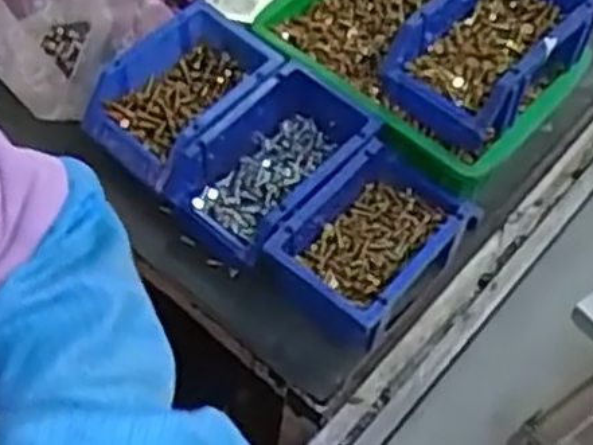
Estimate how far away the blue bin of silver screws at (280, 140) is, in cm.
77.1
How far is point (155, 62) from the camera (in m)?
0.786
